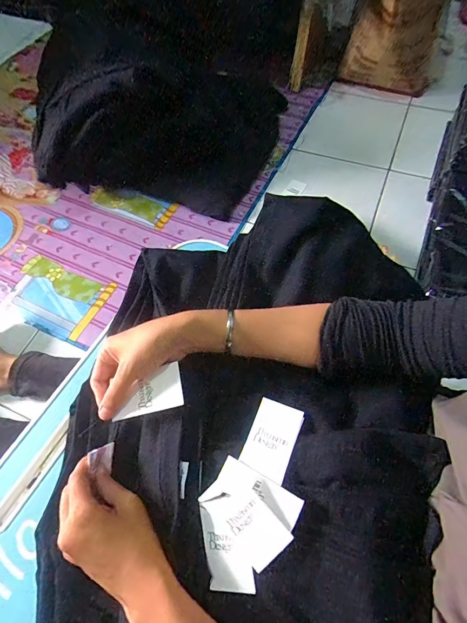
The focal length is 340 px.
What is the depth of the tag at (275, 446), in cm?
34.3
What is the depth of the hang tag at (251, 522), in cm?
30.9
